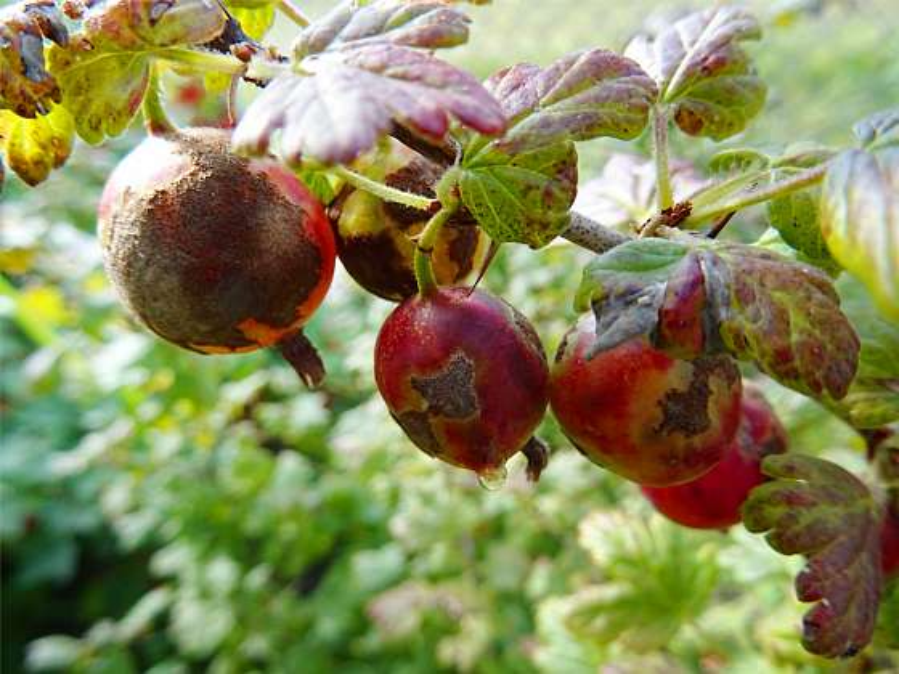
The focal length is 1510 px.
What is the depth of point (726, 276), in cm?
11.2
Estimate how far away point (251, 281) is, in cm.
12.5
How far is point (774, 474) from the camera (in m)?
0.139
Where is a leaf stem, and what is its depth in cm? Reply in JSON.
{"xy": [756, 196], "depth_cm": 11.4}
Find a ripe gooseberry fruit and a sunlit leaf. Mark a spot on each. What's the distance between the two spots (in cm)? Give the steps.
Ripe gooseberry fruit: at (217, 247), depth ≈ 12.4 cm
Sunlit leaf: at (363, 103), depth ≈ 10.1 cm
Difference across the image ≈ 1.6 cm
Depth difference = 12.4 - 10.1 = 2.3 cm
Total distance = √(difference across the image² + depth difference²) = √(1.6² + 2.3²) = 2.8 cm
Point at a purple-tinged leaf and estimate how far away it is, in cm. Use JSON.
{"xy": [724, 310], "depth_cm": 11.1}
